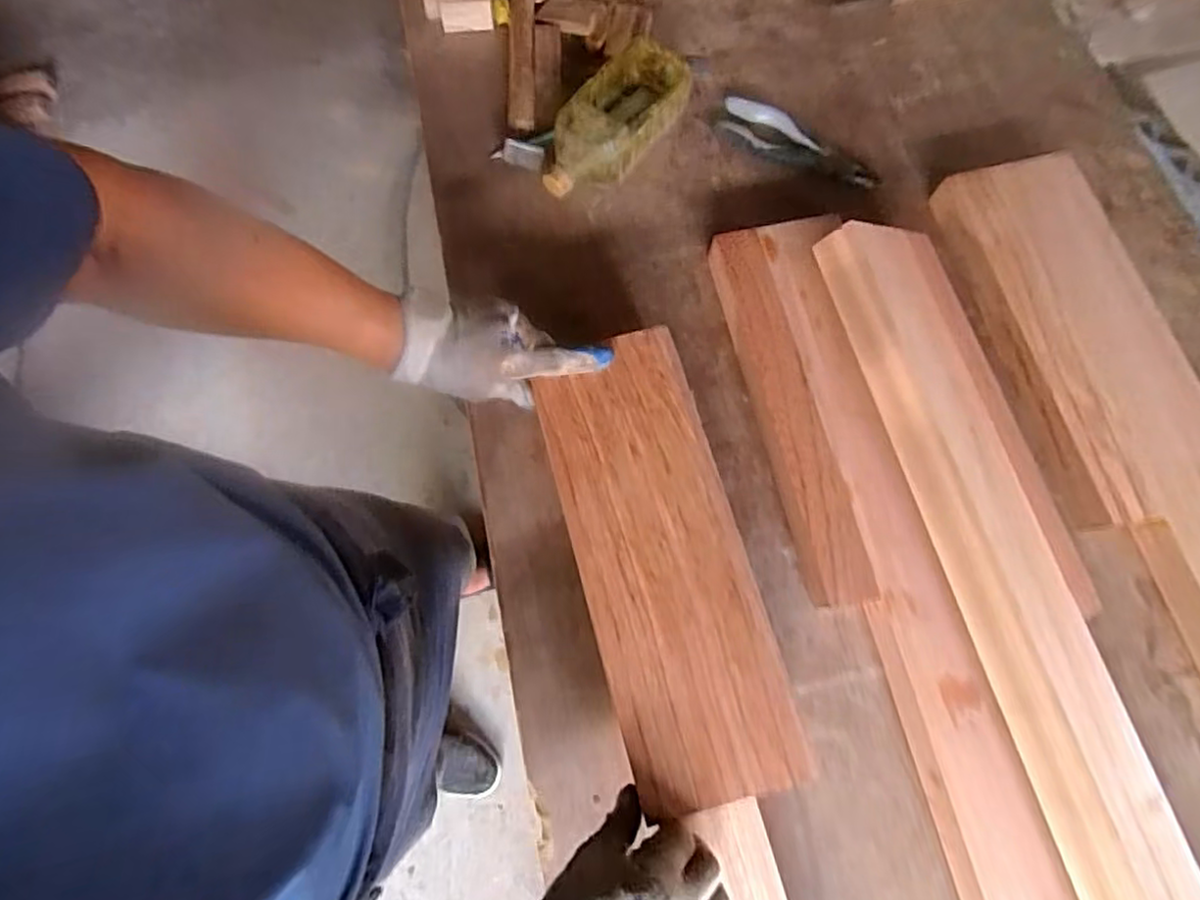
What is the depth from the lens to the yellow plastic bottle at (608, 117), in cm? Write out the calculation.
Opposite edges: (680, 54), (548, 192)
True size parallel to the image plane: about 22.0 cm
Apparent size = sqrt((680 - 548)^2 + (192 - 54)^2) = 191 px
Focal length: about 630 px
Distance = focal length * true size / apparent size = 630 * 22.0 / 191 = 72.6 cm
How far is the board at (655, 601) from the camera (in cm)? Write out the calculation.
Opposite edges: (619, 336), (749, 796)
True size parallel to the image plane: about 39.5 cm
Apparent size = sqrt((749 - 619)^2 + (796 - 336)^2) = 478 px
Distance = focal length * true size / apparent size = 630 * 39.5 / 478 = 52.1 cm
